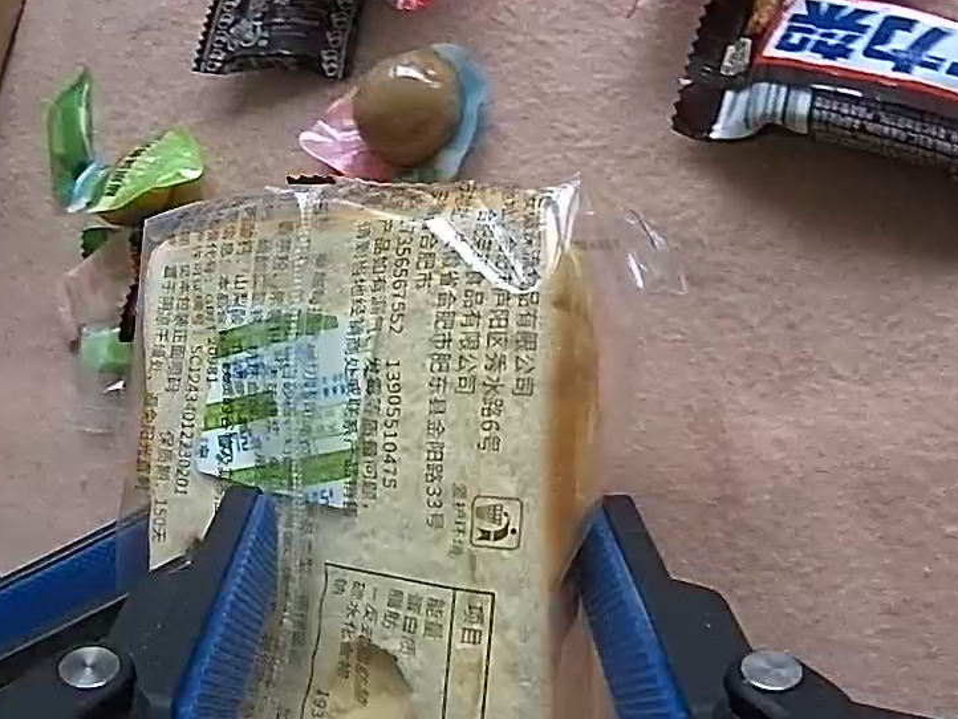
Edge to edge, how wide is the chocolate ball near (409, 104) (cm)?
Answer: 2.6 centimeters
